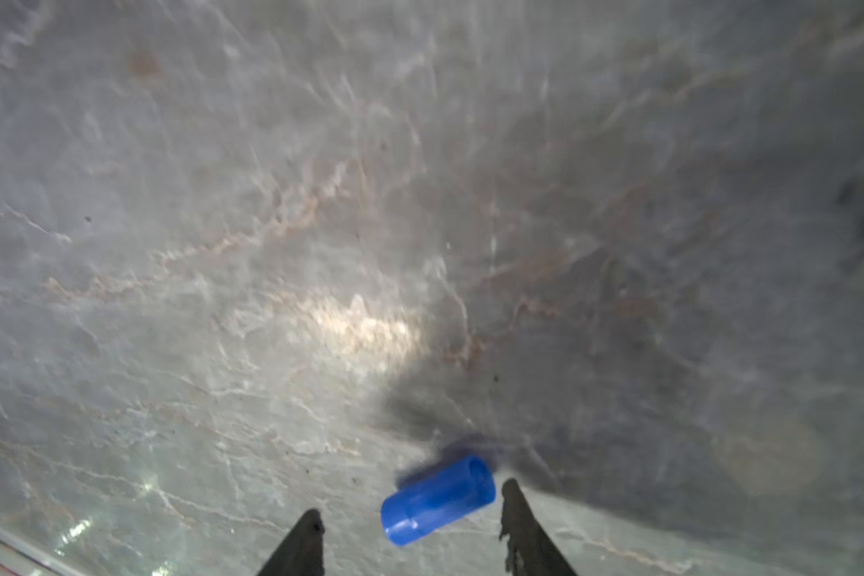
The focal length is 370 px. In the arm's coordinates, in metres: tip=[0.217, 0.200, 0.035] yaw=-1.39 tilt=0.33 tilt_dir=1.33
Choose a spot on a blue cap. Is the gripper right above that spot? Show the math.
Blue cap: at (429, 504)
Spot straight below the gripper: (425, 492)
Error right in the image ≈ 0.002 m
Error up in the image ≈ -0.002 m
Image right, in the arm's axes = (cos(yaw), sin(yaw)) = (cos(-1.39), sin(-1.39)) = (0.180, -0.984)
Image up, in the arm's axes = (-sin(yaw), cos(yaw)) = (0.984, 0.180)
Move = error right * image right + error up * image up = 0.002 * (0.180, -0.984) + (-0.002) * (0.984, 0.180) = (-0.002, -0.002) m
New position = tip + move = (0.217, 0.200) + (-0.002, -0.002) = (0.215, 0.198) m
Distance to move = sqrt((-0.002)^2 + (-0.002)^2) = 0.003 m
Lined up (within 0.02 m)? 0.003 < 0.02, so yes
